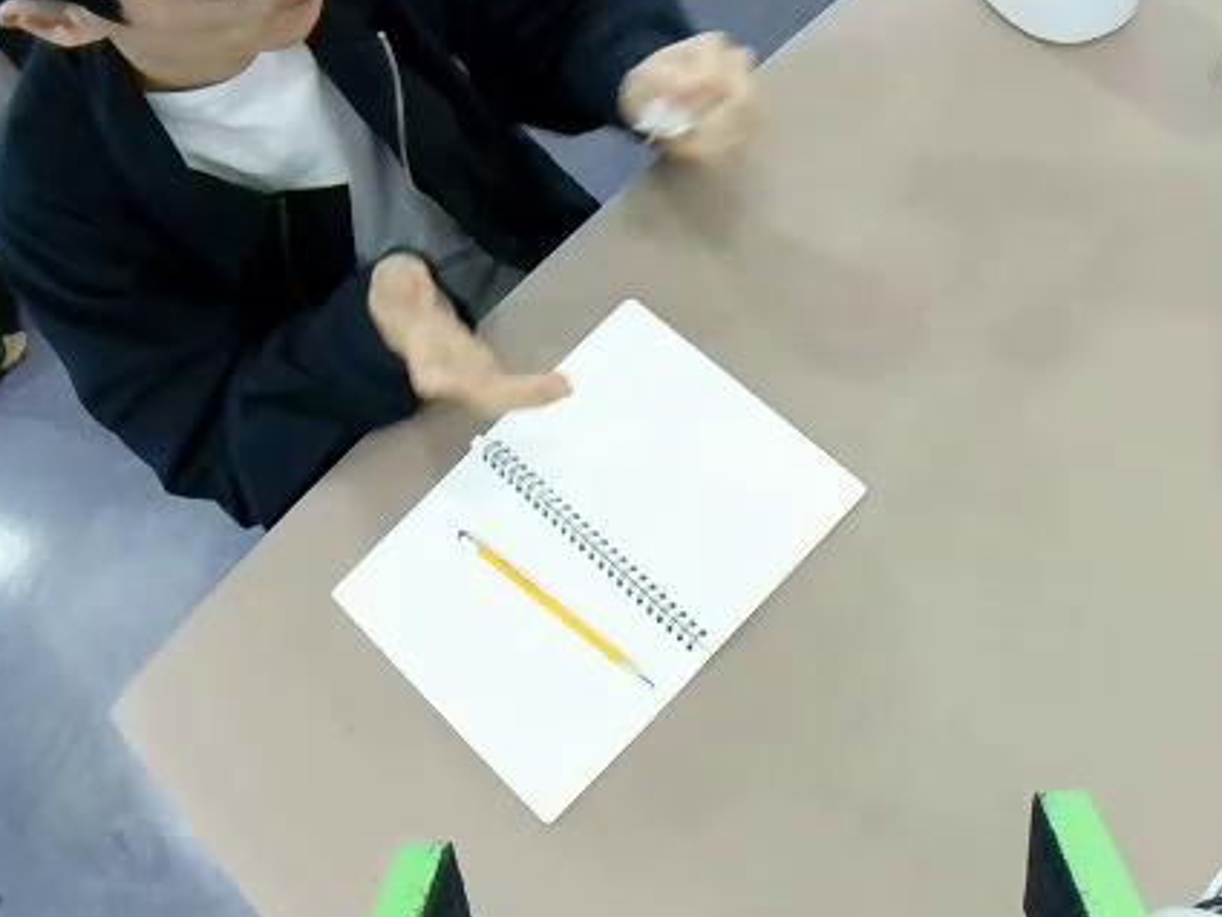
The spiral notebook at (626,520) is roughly 276 mm across.
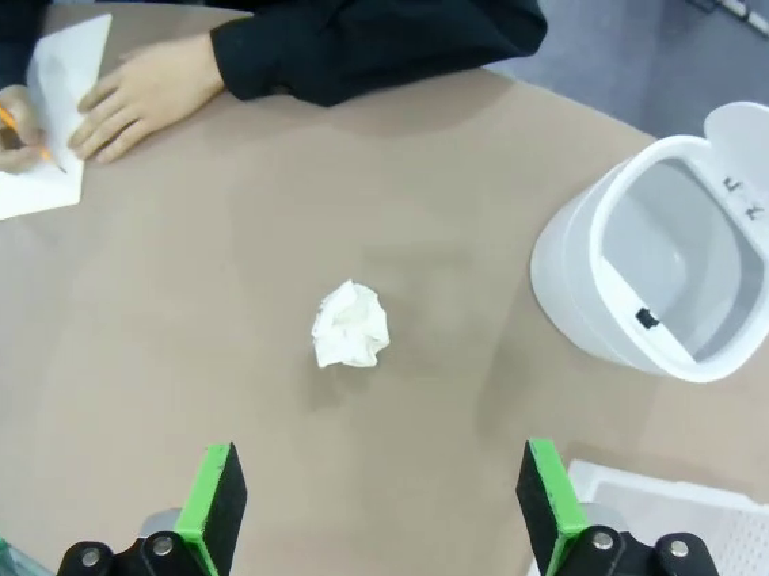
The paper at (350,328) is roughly 52 mm across.
